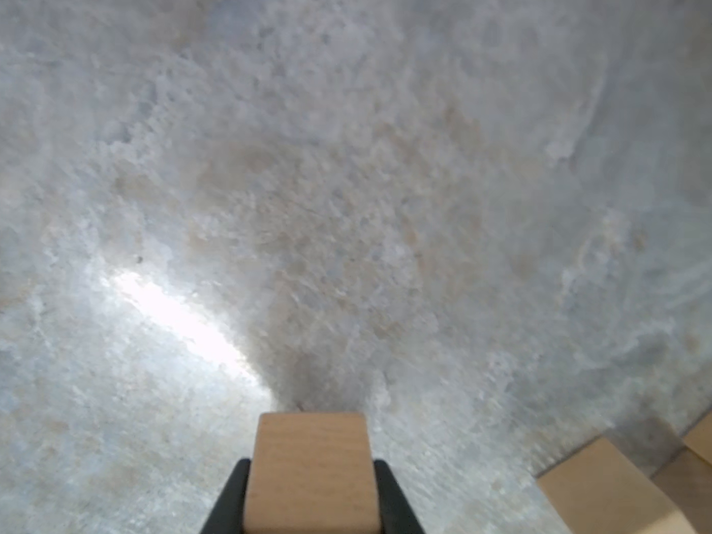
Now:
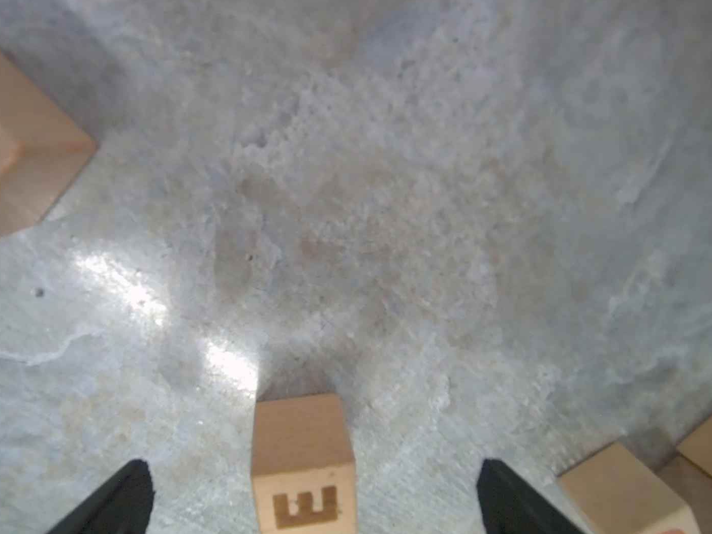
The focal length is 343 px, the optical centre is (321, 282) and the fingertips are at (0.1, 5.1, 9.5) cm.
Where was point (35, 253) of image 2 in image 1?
out of view
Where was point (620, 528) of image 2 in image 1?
out of view
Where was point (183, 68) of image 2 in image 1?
[31, 70]
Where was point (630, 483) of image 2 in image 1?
[613, 485]
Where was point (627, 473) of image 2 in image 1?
[611, 473]
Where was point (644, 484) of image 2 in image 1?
[629, 486]
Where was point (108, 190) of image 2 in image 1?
out of view
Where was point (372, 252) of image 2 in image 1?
[269, 242]
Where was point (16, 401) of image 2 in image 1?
out of view
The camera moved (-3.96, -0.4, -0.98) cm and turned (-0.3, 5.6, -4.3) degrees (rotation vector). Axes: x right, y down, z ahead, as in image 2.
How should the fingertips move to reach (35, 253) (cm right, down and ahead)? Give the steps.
In image 1: out of view, so can't triangulate
Depth ≈ 9.6 cm
Right of the camera = (x − centre x) × depth / focal length = (35 − 321) × 9.6 / 343 = -8.0 cm
Down from the camera = (y − centre y) × depth / focal length = (253 − 282) × 9.6 / 343 = -0.8 cm
From the fingertips = (right, down, depth) − fingertips = (-8.0, -0.8, 9.6) − (0.1, 5.1, 9.5) = (-8.1, -5.9, 0.1) cm
Between the fingers? no
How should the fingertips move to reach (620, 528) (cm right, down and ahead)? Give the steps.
In image 1: out of view, so can't triangulate
Depth ≈ 12.9 cm
Right of the camera ≈ 11.3 cm
Down from the camera ≈ 8.7 cm
From the fingertips = (right, down, depth) − fingertips = (11.3, 8.7, 12.9) − (0.1, 5.1, 9.5) = (11.2, 3.6, 3.4) cm
Between the fingers? no
